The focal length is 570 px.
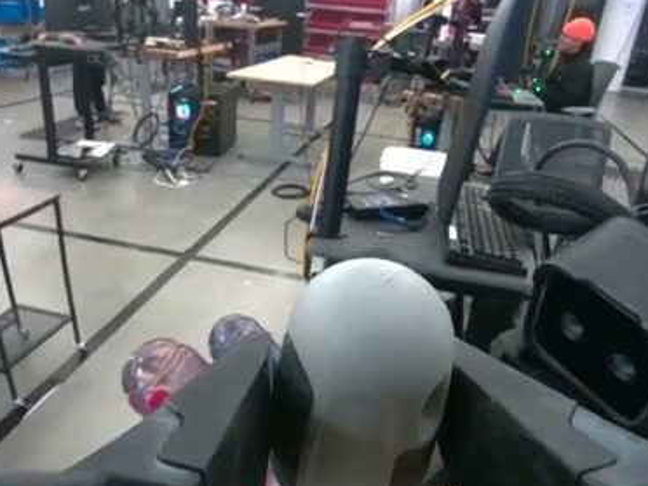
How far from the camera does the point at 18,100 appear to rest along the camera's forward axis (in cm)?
570.3

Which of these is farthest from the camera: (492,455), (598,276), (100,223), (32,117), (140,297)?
(32,117)

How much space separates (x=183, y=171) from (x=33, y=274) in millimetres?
1916

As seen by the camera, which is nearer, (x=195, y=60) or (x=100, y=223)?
(x=100, y=223)

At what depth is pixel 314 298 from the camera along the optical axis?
0.297ft

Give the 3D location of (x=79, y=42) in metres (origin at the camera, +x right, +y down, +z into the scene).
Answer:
(-1.698, -1.388, 3.858)

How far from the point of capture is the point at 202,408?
0.237ft

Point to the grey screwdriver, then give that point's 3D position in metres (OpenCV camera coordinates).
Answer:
(370, 373), at (0.007, 0.020, 0.085)

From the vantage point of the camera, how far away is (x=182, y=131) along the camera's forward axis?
4.769m

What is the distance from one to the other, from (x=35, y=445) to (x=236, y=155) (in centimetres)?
349.8

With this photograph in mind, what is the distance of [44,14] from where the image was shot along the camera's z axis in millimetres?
3750

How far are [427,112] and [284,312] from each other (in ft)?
6.112

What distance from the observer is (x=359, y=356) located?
8.6cm

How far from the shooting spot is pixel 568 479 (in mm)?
60

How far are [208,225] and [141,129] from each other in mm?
1747

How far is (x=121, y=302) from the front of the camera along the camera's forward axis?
2701 millimetres

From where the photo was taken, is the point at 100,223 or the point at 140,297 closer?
the point at 140,297

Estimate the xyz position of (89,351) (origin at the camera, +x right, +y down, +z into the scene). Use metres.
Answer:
(-0.989, 0.456, 2.323)
